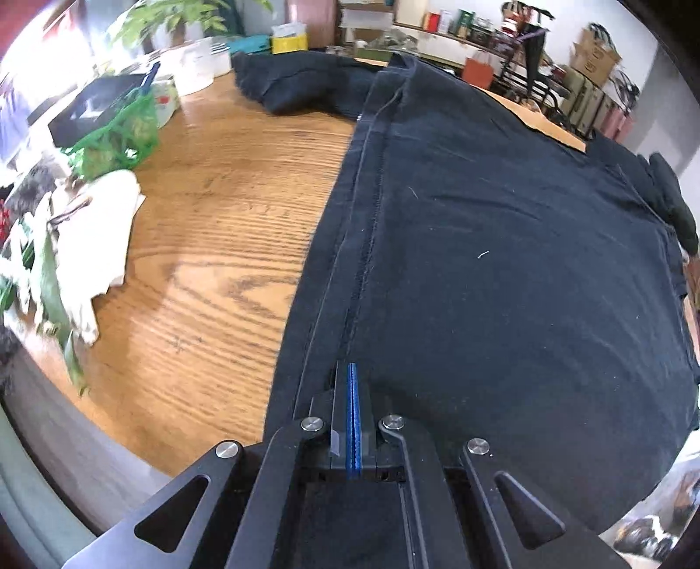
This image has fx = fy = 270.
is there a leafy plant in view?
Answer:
Yes, there's a green leafy plant at the top left.
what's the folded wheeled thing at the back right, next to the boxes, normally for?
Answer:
Looks like a wheelchair or stroller, for moving a person around
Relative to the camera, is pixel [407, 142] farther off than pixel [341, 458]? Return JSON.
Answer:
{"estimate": true}
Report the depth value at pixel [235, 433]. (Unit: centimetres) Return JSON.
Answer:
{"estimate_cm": 13.9}
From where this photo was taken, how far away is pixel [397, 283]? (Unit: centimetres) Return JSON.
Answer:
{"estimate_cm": 17.8}
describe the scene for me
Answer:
A dark garment is spread out over a wooden table in a cluttered room, with a black gripper at the bottom of the view. The left side of the table has a green mesh bag, some white material and leafy scraps, with a plant and containers behind. Shelves, boxes and other household items fill the background.
